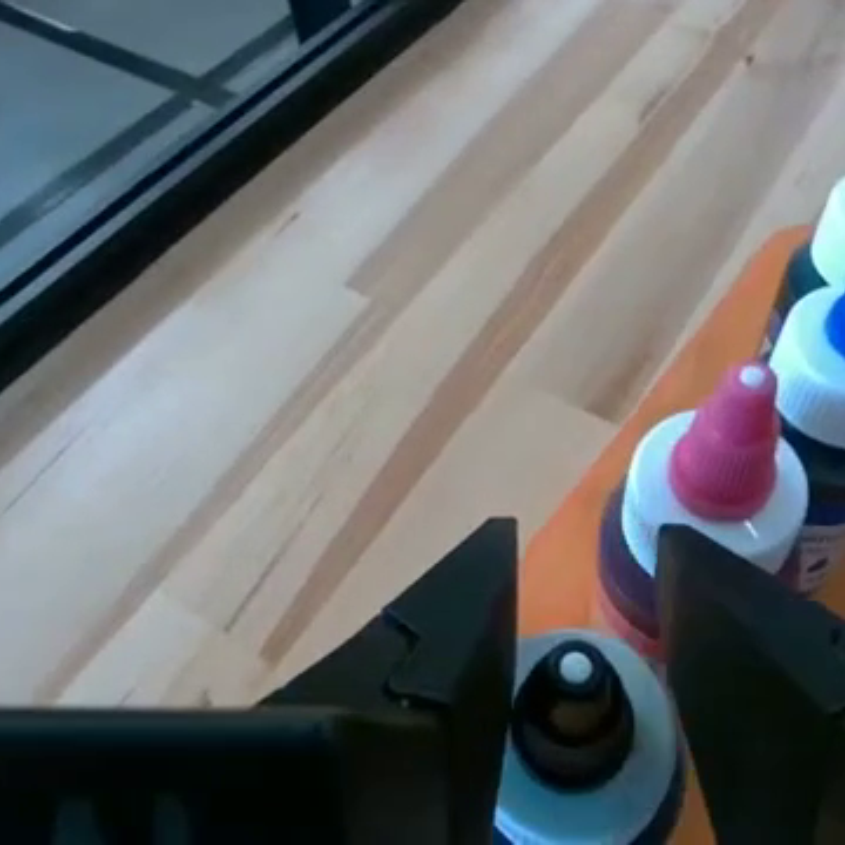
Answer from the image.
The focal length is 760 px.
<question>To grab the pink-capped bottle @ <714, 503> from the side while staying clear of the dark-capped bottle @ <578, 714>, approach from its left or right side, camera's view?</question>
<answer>Right</answer>
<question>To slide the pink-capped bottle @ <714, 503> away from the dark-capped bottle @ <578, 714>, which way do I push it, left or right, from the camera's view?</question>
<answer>Right</answer>
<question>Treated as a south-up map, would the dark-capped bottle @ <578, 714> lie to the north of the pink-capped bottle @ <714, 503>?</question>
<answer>Yes</answer>
